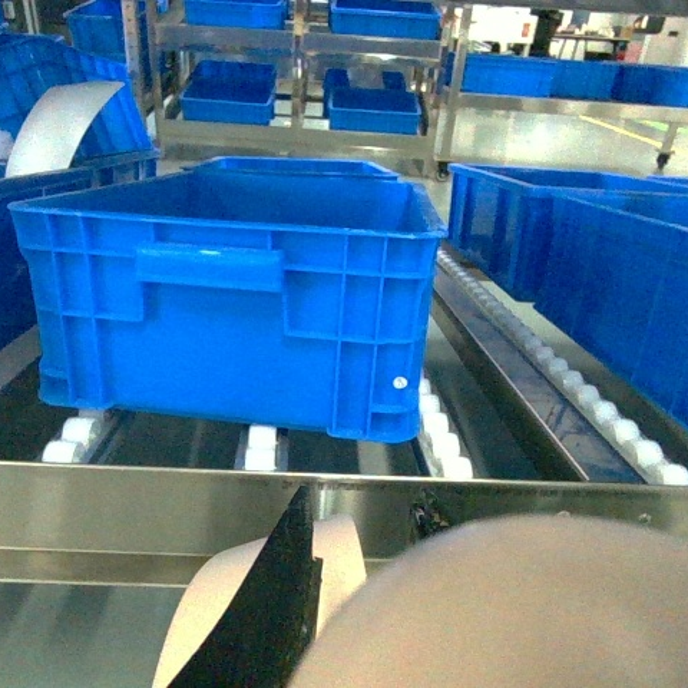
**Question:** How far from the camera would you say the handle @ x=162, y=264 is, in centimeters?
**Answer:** 38.8 cm

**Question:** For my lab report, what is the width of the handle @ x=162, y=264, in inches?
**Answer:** 1.0 in

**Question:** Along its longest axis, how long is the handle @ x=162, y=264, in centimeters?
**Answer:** 10.3 cm

